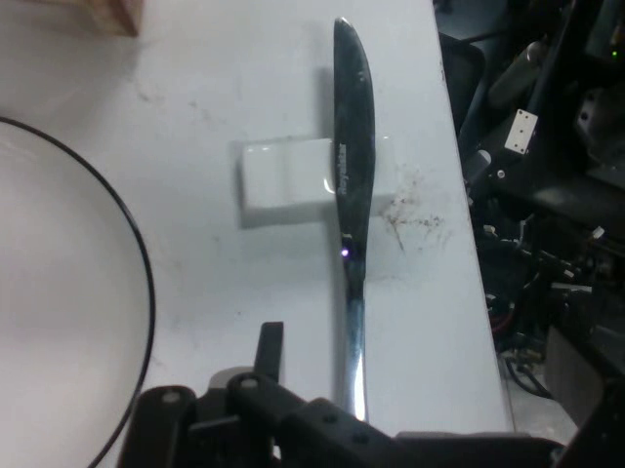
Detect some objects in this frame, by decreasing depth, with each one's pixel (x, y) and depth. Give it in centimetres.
- white plate: [77, 294], 27.1 cm
- silver table knife: [354, 109], 27.0 cm

